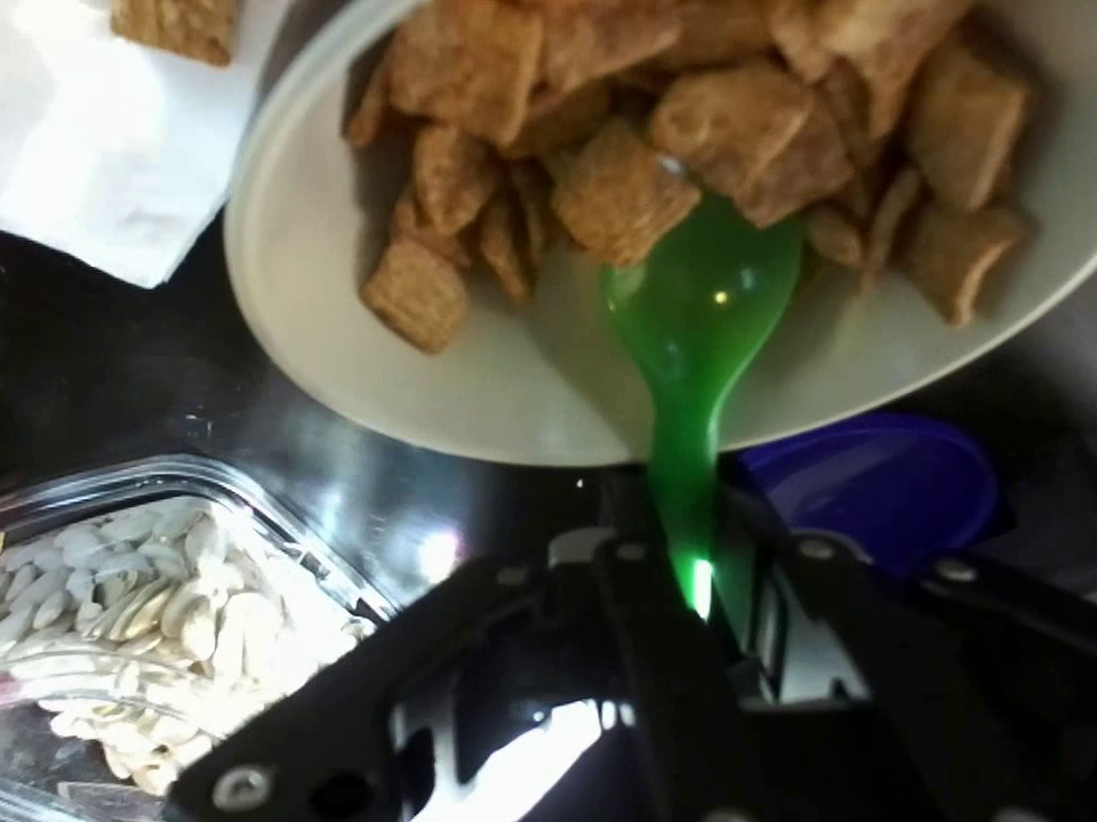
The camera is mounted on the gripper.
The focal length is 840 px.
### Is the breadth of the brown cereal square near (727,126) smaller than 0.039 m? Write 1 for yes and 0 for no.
1

